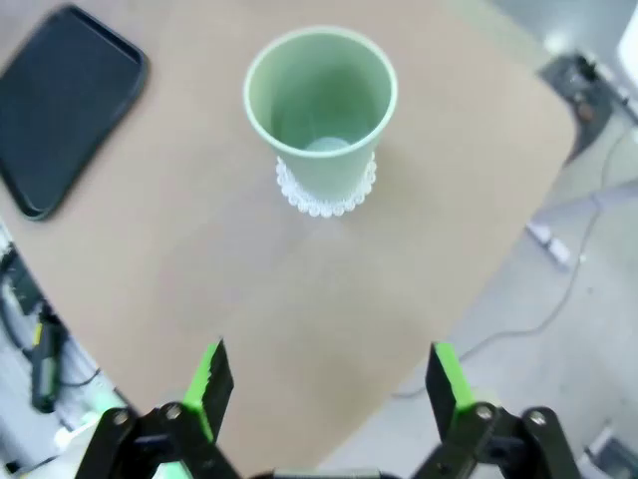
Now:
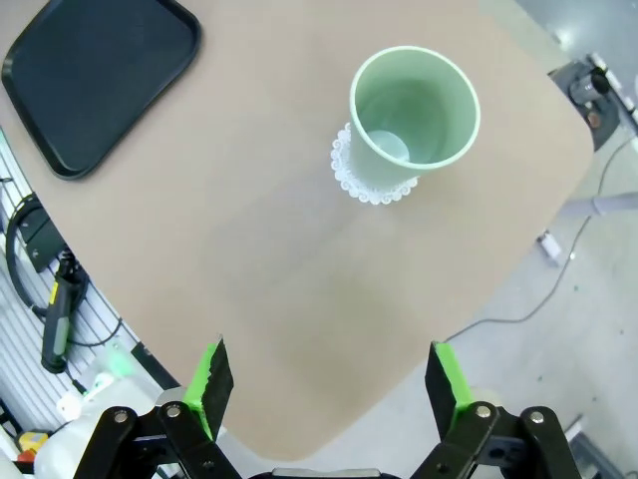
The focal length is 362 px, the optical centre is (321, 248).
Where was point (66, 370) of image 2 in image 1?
[55, 410]
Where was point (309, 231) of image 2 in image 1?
[259, 252]
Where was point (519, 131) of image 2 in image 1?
[485, 118]
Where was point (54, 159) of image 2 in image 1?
[22, 201]
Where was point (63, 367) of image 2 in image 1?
[51, 407]
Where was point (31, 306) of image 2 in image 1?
[21, 348]
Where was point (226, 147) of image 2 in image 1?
[173, 173]
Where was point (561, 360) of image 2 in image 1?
[583, 368]
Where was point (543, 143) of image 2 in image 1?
[515, 127]
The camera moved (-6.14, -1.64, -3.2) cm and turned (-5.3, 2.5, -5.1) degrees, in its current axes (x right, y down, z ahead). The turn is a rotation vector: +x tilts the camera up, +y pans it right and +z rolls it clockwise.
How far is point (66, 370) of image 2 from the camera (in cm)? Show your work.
Same point in image 1: (55, 410)
Lens distortion: too large to triangulate
Estimated depth ~ 51.3 cm
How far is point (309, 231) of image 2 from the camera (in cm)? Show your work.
Same point in image 1: (259, 252)
Lens distortion: small
With the camera's turn undone = (259, 252) rotated by (5.3, -2.5, 5.1) degrees = (244, 212)
Disparity in x = 244 - 309 = -65 px
Pixels from centre = 244 - 321 = -77 px
Depth = (focal length * move right - pixels from centre * move ahead) / disparity = (362 * (-6.14) - (-77) * (-3.2)) / (-65) = (-2222.68 - 246.4) / (-65) = -2469.08 / (-65) = 38.0 cm
